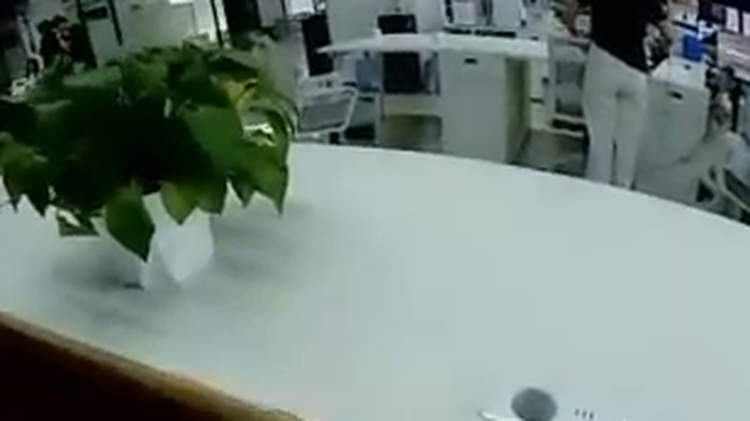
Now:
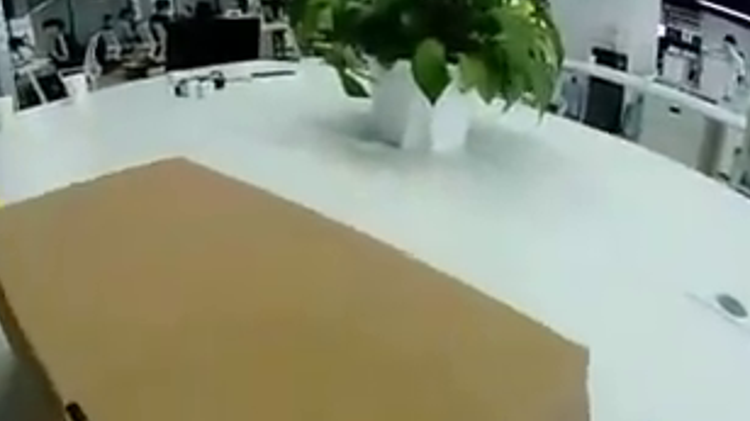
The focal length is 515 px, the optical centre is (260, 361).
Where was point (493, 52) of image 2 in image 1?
[202, 164]
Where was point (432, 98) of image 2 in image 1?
[140, 250]
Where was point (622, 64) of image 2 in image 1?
[410, 25]
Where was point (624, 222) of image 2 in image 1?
[394, 316]
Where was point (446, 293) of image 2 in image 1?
out of view
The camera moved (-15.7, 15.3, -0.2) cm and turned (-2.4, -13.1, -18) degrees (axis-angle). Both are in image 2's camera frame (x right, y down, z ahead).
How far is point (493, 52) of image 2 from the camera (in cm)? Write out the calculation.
Same point in image 1: (202, 164)
Lens distortion: too large to triangulate
Estimated depth ~ 48.8 cm
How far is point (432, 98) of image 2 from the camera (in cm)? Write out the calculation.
Same point in image 1: (140, 250)
Lens distortion: too large to triangulate
Estimated depth ~ 49.9 cm
